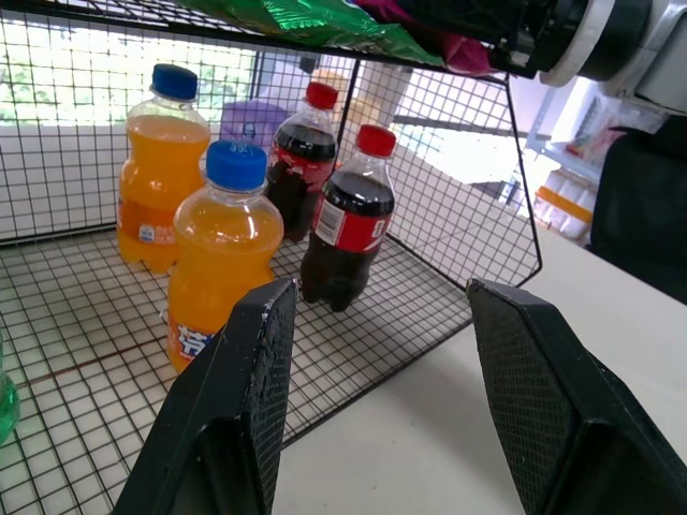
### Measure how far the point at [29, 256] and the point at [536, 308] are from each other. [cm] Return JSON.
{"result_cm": 36.6}

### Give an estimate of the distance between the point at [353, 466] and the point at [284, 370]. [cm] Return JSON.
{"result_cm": 18.8}

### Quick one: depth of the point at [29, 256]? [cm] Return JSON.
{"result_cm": 32.0}

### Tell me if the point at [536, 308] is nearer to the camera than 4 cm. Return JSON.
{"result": false}

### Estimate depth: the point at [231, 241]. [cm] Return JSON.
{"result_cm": 21.8}

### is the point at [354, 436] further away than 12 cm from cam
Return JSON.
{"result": true}

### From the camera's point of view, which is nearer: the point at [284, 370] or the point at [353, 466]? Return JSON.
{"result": "point at [284, 370]"}

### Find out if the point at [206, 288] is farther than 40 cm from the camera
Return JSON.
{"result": false}

